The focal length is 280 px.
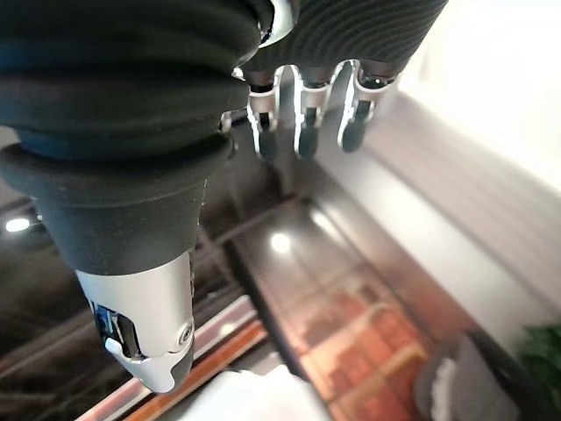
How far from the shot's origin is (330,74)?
4.27 inches

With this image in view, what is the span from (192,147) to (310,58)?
0.06 m

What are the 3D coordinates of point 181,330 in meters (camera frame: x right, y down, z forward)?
(-0.033, 0.042, 0.108)

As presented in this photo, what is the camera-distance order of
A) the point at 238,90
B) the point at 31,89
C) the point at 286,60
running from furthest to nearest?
the point at 286,60 > the point at 238,90 > the point at 31,89

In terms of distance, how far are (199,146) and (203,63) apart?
16mm

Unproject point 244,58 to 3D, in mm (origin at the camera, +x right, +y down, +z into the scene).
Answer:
(-5, -37, 62)

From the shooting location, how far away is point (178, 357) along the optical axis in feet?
0.39

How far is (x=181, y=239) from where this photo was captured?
76 mm

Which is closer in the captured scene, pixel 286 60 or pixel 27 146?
pixel 27 146

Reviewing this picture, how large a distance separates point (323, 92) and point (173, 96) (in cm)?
11.4

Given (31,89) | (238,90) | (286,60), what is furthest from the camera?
(286,60)

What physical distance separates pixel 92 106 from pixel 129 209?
0.87 inches

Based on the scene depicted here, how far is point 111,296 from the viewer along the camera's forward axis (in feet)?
0.25

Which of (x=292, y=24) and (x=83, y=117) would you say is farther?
(x=292, y=24)

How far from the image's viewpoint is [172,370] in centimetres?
12.2

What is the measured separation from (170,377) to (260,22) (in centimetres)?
13.9

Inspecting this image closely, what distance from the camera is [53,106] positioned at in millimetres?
41

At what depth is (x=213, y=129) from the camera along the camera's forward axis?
65mm

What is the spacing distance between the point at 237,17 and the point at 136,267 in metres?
0.06

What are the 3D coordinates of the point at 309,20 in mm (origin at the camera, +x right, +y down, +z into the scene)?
(11, -52, 71)

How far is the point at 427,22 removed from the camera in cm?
7.8

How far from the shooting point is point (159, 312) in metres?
0.09
